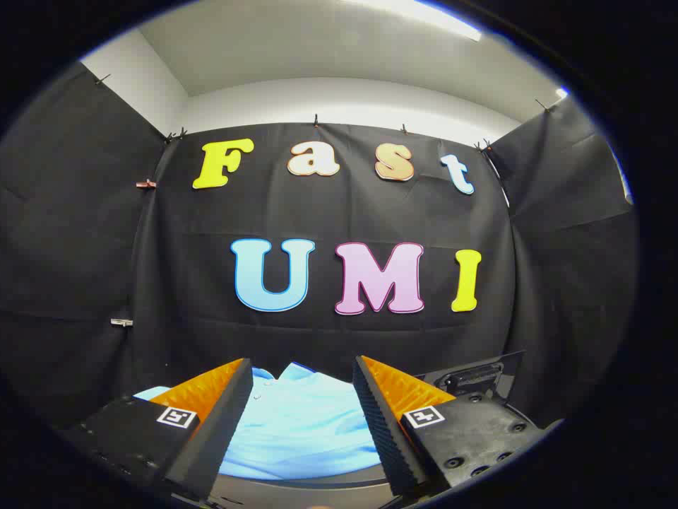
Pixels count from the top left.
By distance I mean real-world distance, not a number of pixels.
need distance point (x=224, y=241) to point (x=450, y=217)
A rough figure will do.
About 1.04 m, straight-line.

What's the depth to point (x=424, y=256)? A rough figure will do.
Looks like 0.96 m.

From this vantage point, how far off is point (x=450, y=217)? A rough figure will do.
About 1.02 m.

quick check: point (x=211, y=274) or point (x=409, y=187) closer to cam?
point (x=211, y=274)

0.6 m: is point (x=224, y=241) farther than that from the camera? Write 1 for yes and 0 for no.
1

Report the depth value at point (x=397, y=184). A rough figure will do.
It's about 1.04 m away.

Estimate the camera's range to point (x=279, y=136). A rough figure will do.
Approximately 1.08 m.

